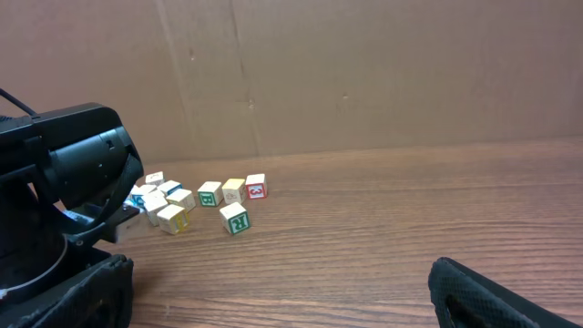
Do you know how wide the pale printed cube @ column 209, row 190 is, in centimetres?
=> 4.0 centimetres
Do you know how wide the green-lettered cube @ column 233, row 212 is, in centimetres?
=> 3.6 centimetres
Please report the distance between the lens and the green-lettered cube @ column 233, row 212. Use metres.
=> 0.408 metres
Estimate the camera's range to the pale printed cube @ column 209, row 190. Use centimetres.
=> 47.7 centimetres
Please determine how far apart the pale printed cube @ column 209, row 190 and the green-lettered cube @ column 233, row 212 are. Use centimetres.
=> 8.9 centimetres
